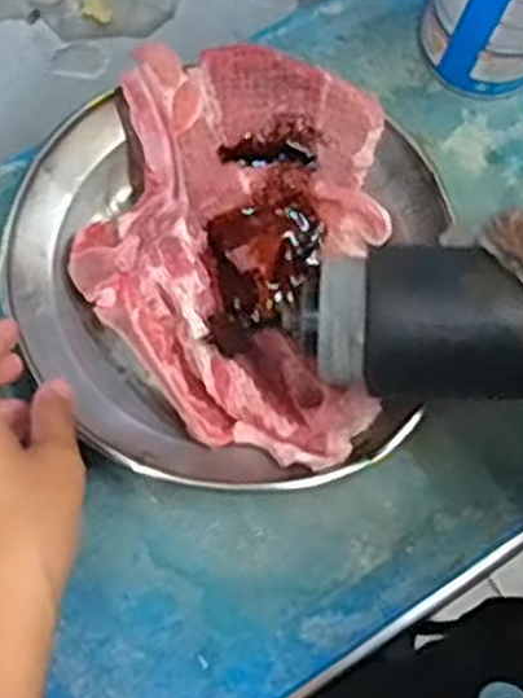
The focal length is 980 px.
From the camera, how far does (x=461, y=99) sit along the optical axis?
0.542m

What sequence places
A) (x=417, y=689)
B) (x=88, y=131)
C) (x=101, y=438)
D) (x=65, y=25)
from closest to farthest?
(x=417, y=689), (x=101, y=438), (x=88, y=131), (x=65, y=25)

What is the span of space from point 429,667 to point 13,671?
17.7 cm

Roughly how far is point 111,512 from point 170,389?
0.064 m

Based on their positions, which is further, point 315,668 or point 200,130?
point 200,130

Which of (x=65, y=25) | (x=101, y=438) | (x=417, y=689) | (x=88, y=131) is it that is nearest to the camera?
(x=417, y=689)

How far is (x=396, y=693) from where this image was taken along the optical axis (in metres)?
0.415

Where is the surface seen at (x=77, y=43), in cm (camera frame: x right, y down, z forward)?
(-10.8, -17.9, 55.6)

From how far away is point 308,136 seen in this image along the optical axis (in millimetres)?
511

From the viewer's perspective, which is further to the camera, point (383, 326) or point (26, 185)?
point (26, 185)

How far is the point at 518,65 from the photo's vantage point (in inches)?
20.15

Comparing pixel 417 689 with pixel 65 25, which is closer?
pixel 417 689

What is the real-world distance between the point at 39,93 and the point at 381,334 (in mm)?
266

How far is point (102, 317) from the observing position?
0.483 meters

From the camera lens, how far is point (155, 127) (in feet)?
1.608

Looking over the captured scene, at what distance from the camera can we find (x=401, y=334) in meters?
0.406

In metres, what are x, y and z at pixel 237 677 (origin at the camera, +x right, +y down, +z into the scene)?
(-0.011, 0.146, 0.461)

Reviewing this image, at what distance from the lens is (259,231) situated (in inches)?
19.72

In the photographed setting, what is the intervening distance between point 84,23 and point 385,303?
279mm

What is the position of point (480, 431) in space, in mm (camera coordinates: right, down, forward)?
(107, 40, 494)

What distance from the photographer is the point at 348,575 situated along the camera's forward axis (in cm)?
47.6

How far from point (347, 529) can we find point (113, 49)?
0.977 ft

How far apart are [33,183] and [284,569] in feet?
0.735
